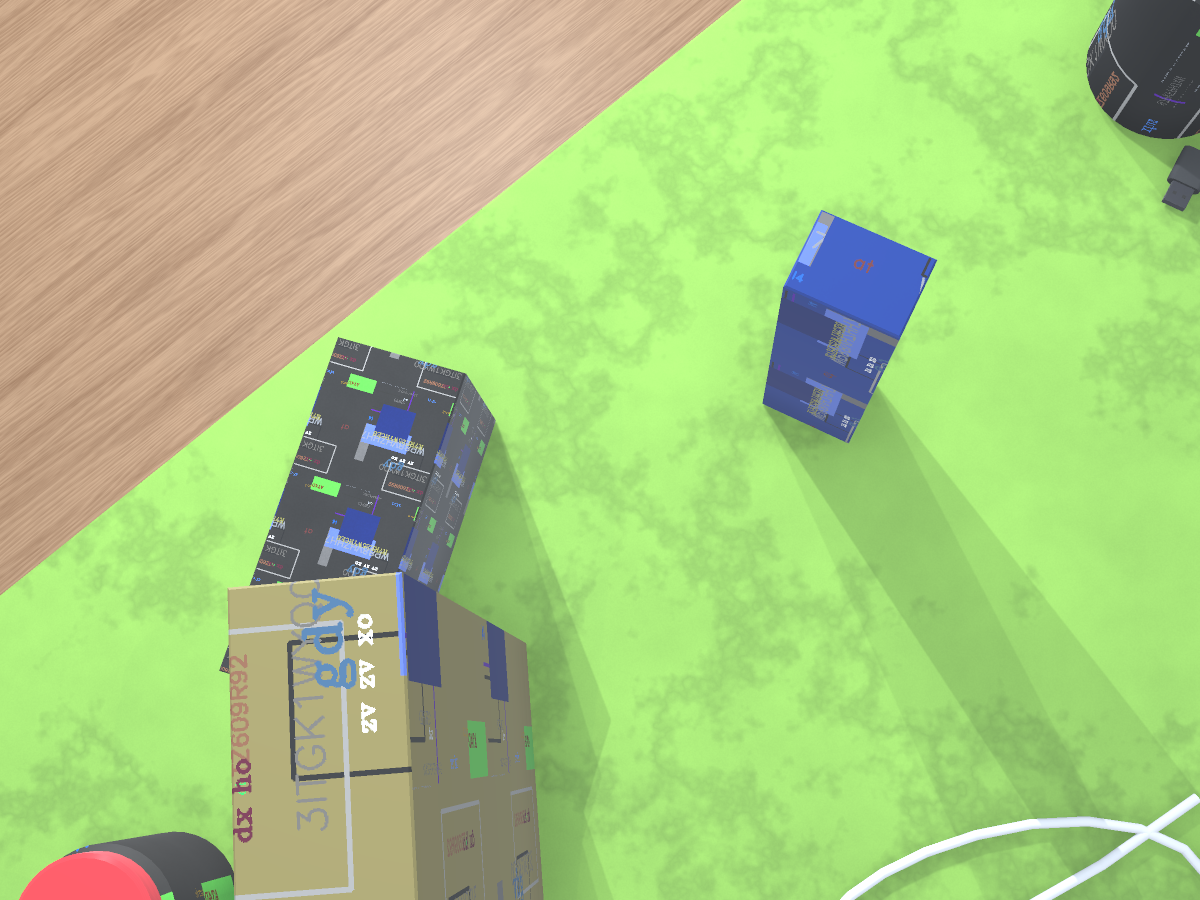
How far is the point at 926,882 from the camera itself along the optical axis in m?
0.67

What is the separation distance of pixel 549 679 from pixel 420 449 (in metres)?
0.15

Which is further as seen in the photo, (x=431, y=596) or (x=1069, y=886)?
(x=1069, y=886)

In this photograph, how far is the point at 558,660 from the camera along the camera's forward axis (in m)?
0.70

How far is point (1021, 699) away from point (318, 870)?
407 mm

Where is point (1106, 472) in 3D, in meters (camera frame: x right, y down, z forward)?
(0.258, 0.011, 0.701)

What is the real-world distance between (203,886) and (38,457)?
1121 mm

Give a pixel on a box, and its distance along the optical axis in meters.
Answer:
(841, 323), 0.544 meters

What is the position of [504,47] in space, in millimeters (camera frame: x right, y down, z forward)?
(-118, -498, 1701)

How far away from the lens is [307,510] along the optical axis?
0.63 m

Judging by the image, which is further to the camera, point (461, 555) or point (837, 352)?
point (461, 555)

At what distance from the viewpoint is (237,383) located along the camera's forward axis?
1635 millimetres

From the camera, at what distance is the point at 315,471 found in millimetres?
632

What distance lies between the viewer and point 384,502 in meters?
0.63

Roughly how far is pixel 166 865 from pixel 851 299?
15.34 inches

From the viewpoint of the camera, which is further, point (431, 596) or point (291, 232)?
point (291, 232)

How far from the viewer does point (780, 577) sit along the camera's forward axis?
0.70m

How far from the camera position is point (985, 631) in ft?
2.26
